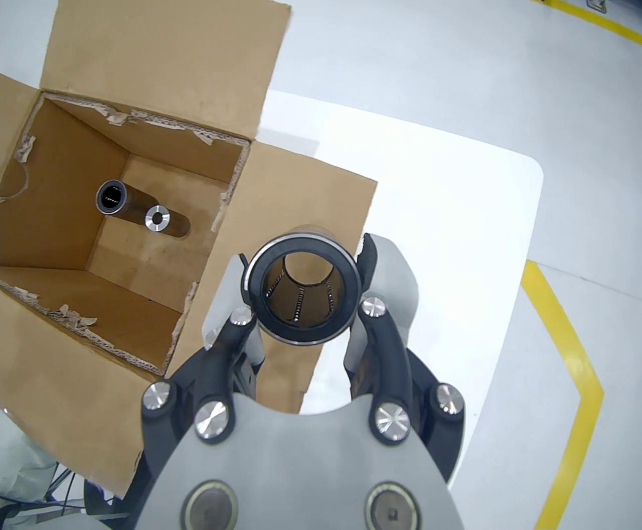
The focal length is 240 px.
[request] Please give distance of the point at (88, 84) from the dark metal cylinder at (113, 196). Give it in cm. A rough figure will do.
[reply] 15
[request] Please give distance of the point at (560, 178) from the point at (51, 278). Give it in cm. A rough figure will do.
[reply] 156
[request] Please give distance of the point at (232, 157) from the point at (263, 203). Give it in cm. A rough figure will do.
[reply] 9
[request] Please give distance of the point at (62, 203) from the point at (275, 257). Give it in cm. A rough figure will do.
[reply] 42
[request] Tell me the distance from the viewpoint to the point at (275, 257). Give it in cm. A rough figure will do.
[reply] 10
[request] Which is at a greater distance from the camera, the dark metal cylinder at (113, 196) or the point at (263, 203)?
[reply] dark metal cylinder at (113, 196)
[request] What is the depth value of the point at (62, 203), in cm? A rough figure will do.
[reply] 33
